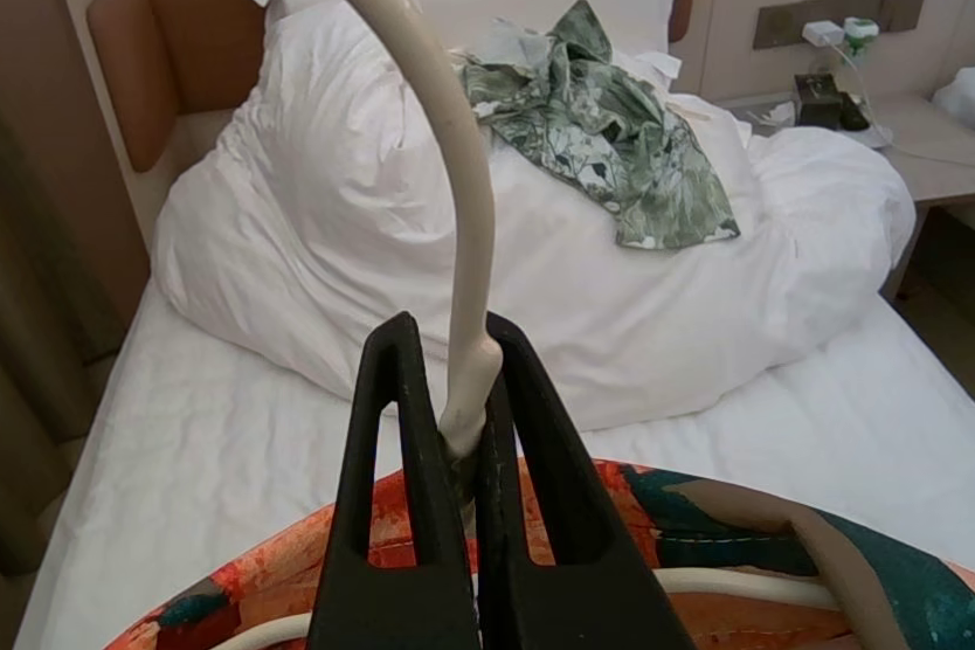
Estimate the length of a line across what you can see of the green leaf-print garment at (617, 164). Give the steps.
True size ≈ 35.4 cm
Endpoints: (515, 40), (686, 247)
Apparent size = √((686 − 515)² + (247 − 40)²) = 268 px
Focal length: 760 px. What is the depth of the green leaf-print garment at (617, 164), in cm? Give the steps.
Depth = focal length × true size ÷ apparent size = 760 × 35.4 ÷ 268 = 100.4 cm
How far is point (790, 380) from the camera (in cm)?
102.1
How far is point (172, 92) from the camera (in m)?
1.59
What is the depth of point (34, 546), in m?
1.56
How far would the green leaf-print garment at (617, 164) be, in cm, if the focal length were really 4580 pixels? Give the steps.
Depth = focal length × true size ÷ apparent size = 4580 × 35.4 ÷ 268 = 605.0 cm
